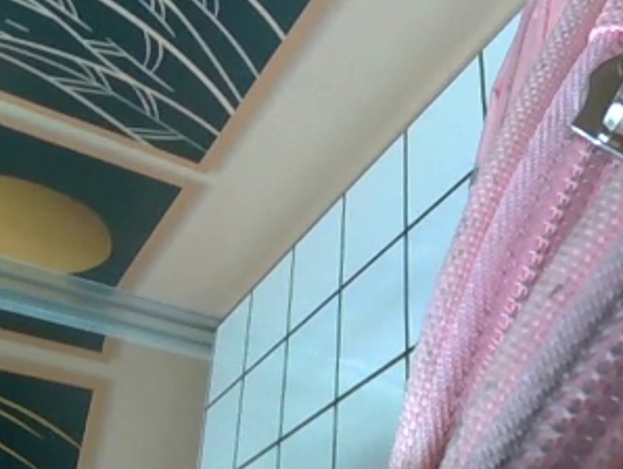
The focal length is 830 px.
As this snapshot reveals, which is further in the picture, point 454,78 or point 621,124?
point 454,78

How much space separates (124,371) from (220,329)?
115 millimetres

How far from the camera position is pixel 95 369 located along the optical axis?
940 mm

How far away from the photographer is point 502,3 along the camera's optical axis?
0.585 metres

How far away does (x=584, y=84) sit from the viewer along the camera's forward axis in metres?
0.093

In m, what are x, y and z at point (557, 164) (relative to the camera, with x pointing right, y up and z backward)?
(0.028, 0.008, -0.091)

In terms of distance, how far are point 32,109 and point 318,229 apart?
0.848ft

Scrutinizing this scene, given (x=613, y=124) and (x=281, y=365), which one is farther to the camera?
(x=281, y=365)

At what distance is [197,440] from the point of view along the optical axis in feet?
3.080

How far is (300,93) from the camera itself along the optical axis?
0.687 meters

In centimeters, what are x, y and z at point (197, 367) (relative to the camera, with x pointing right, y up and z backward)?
(-13.0, -15.6, -98.4)

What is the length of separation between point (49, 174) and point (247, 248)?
0.652ft

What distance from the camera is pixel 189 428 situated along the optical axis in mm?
940

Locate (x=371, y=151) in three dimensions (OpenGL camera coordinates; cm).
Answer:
(5.2, 7.0, -71.1)

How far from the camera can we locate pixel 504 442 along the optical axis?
0.070 metres

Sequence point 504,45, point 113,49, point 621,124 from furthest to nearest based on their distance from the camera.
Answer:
point 113,49
point 504,45
point 621,124

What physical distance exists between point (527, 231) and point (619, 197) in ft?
0.058

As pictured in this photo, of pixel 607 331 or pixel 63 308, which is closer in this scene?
pixel 607 331

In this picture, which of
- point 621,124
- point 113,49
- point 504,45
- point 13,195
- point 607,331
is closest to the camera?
point 607,331

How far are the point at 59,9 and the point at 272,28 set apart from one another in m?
0.153

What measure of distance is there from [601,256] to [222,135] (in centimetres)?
68.2

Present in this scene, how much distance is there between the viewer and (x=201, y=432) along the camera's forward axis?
0.902 metres

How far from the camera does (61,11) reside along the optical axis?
0.644 meters
